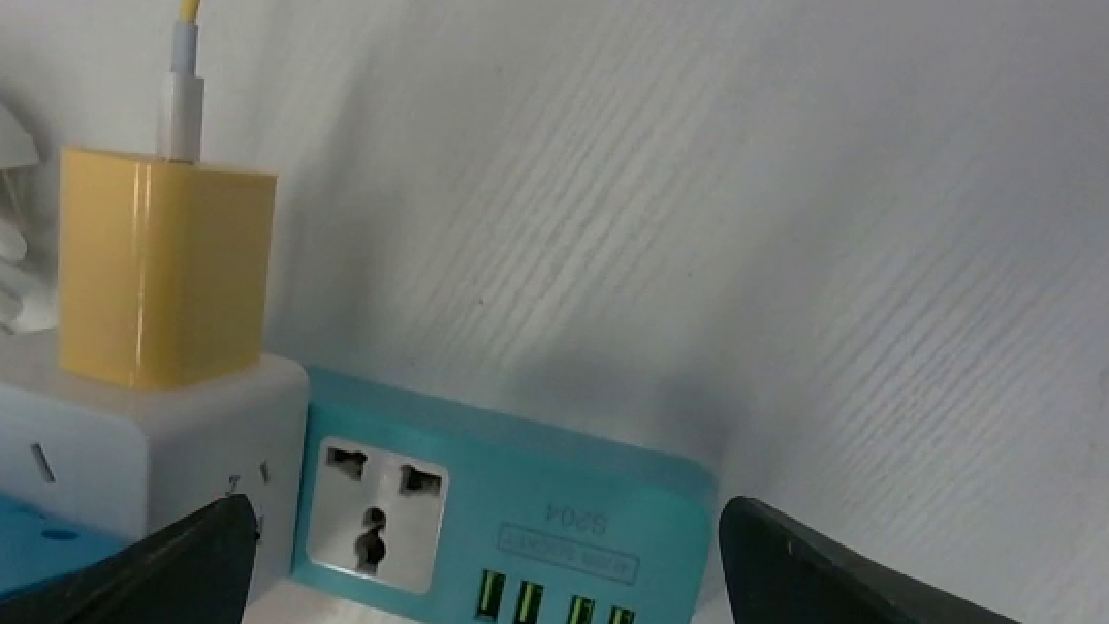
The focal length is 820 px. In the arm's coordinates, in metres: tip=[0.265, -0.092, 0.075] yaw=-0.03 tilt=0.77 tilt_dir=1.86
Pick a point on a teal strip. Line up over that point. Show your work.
Teal strip: at (498, 534)
Going straight down, the gripper lands at: (532, 479)
Offset right in the picture ≈ -0.009 m
Offset up in the picture ≈ -0.013 m
Picture right, in the arm's axes = (cos(yaw), sin(yaw)) = (cos(-0.03), sin(-0.03)) = (1.000, -0.030)
Picture up, in the arm's axes = (-sin(yaw), cos(yaw)) = (0.030, 1.000)
Move = offset right × picture right + offset up × picture up = -0.009 × (1.000, -0.030) + (-0.013) × (0.030, 1.000) = (-0.009, -0.013) m
Target = tip + move = (0.265, -0.092) + (-0.009, -0.013) = (0.256, -0.105) m
Distance to move = √((-0.009)² + (-0.013)²) = 0.016 m
Already lined up (within 0.02 m)? 0.016 < 0.02, so yes
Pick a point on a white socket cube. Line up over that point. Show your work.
White socket cube: at (96, 441)
Going straight down, the gripper lands at: (532, 479)
Offset right in the picture ≈ -0.066 m
Offset up in the picture ≈ 0.014 m
Picture right, in the arm's axes = (cos(yaw), sin(yaw)) = (cos(-0.03), sin(-0.03)) = (1.000, -0.030)
Picture up, in the arm's axes = (-sin(yaw), cos(yaw)) = (0.030, 1.000)
Move = offset right × picture right + offset up × picture up = -0.066 × (1.000, -0.030) + 0.014 × (0.030, 1.000) = (-0.066, 0.016) m
Target = tip + move = (0.265, -0.092) + (-0.066, 0.016) = (0.199, -0.076) m
Distance to move = √((-0.066)² + 0.016²) = 0.068 m
Already lined up (within 0.02 m)? 0.068 ≥ 0.02, so no
